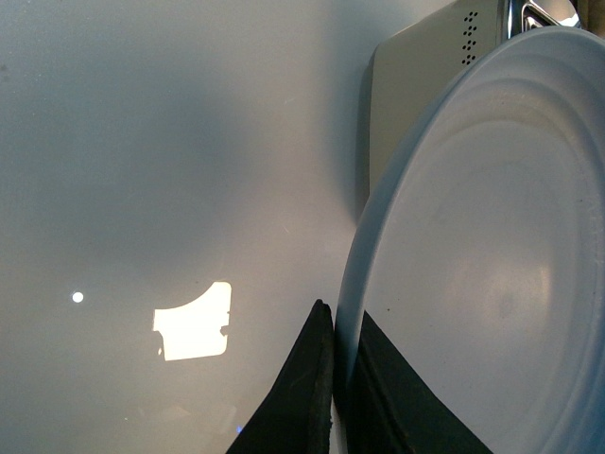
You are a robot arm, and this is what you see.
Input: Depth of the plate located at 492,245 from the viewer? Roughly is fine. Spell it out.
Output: fifteen centimetres
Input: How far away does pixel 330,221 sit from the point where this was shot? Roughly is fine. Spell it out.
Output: forty-two centimetres
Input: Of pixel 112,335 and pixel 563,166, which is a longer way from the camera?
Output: pixel 112,335
